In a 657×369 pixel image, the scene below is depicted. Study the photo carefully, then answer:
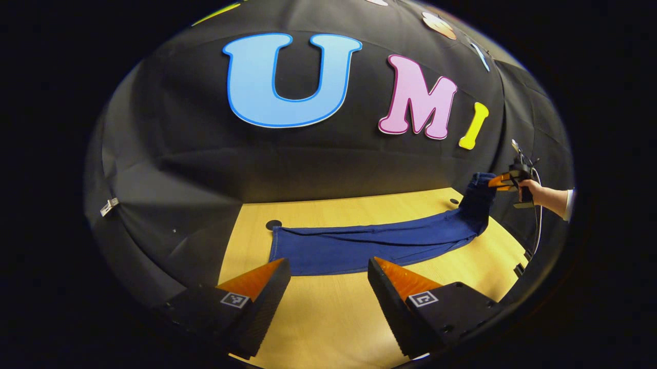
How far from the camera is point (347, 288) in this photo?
0.300 metres

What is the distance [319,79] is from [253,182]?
37.6cm

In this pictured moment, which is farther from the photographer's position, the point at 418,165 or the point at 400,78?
the point at 418,165

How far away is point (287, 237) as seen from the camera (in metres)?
0.438

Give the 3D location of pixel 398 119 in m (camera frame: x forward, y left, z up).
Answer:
(0.398, -0.199, 0.220)

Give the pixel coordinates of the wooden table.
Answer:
(328, 323)

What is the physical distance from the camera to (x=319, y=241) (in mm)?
434

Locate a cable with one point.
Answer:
(539, 225)

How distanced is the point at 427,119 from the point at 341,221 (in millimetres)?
477

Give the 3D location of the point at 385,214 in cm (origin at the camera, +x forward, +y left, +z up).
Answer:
(55.3, -20.6, -11.0)

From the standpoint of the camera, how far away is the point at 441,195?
0.685 m

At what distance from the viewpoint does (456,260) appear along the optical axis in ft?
1.103

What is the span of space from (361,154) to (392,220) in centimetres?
27.8

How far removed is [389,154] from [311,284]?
470 millimetres

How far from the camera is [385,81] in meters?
0.321

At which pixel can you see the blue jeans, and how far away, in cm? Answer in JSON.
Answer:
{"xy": [359, 243], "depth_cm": 43.1}

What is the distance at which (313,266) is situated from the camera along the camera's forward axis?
356 millimetres

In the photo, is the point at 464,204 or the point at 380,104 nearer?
the point at 380,104

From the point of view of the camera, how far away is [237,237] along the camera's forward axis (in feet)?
1.364

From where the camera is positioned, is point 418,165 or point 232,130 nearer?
point 232,130
